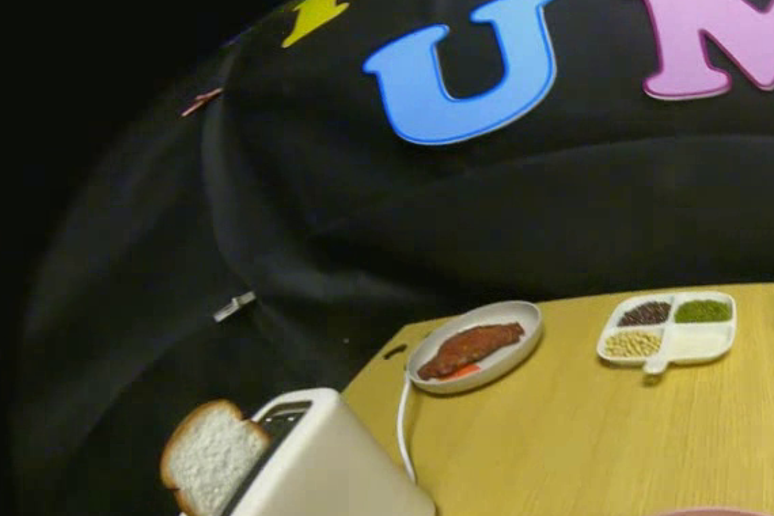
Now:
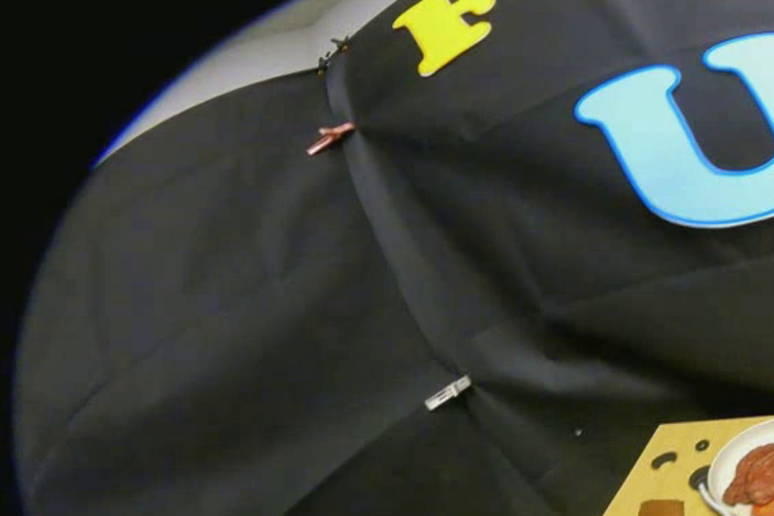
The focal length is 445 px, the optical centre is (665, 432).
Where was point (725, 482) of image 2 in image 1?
[426, 359]
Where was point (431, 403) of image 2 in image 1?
[218, 317]
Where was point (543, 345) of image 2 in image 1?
[314, 260]
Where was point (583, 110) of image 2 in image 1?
[369, 64]
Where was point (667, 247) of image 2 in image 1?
[410, 166]
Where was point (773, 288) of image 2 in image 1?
[488, 192]
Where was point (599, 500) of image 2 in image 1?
hidden
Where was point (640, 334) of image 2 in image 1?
[384, 243]
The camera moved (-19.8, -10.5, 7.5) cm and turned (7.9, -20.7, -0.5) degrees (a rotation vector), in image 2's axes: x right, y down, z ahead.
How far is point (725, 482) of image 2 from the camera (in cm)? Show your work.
Same point in image 1: (426, 359)
Lens distortion: too large to triangulate
Estimated depth ≈ 59.3 cm
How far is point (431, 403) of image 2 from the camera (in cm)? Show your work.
Same point in image 1: (218, 317)
Lens distortion: too large to triangulate
Estimated depth ≈ 71.9 cm
